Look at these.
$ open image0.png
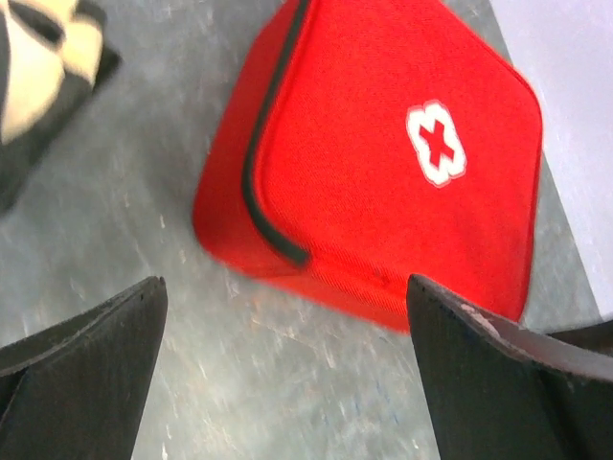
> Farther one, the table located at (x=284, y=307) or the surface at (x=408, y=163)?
table located at (x=284, y=307)
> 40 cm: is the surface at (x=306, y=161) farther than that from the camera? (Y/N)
N.
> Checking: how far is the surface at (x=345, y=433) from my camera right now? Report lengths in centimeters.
33.1
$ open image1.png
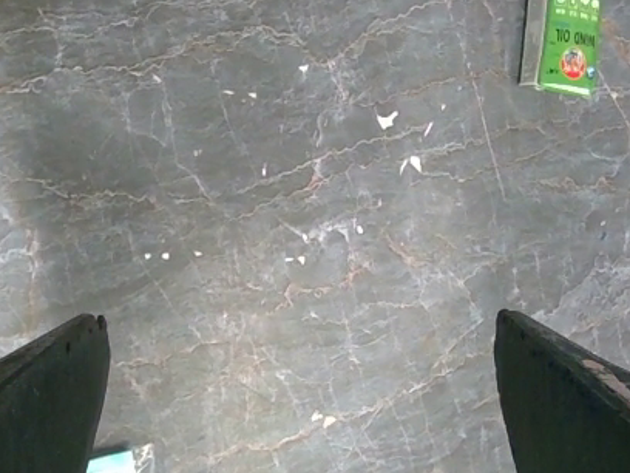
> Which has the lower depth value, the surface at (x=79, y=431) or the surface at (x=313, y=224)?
surface at (x=79, y=431)
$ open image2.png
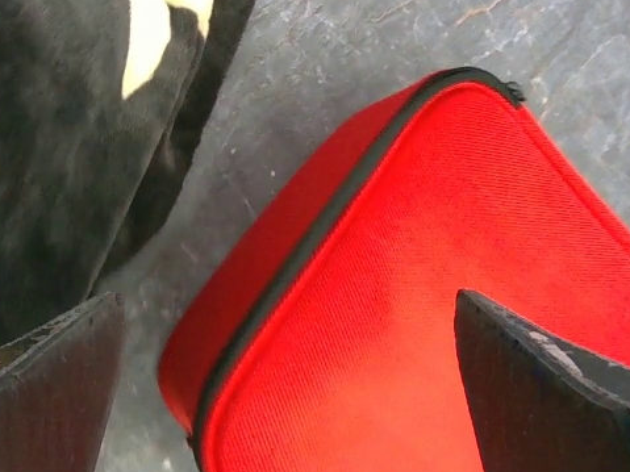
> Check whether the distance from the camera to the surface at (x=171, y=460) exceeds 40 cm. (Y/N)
N.
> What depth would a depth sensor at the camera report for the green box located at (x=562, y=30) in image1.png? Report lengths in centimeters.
32.0
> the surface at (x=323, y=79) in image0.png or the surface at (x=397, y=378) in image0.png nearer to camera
surface at (x=323, y=79) in image0.png
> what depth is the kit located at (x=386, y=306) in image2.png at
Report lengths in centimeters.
23.7
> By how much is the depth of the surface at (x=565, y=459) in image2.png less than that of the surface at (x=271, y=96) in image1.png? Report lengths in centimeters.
20.0
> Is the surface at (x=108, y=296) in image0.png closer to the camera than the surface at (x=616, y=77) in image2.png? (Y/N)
Y.
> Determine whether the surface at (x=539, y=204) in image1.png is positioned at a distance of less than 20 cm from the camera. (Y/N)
N.
